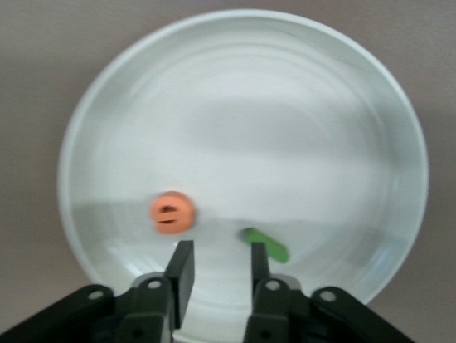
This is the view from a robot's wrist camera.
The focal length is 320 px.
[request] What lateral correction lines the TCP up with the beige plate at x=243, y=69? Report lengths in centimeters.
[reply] right 1.0 cm
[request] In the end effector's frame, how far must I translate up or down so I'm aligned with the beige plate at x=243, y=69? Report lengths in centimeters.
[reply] up 9.9 cm
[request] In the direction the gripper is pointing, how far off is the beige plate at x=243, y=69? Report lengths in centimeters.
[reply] about 2.2 cm
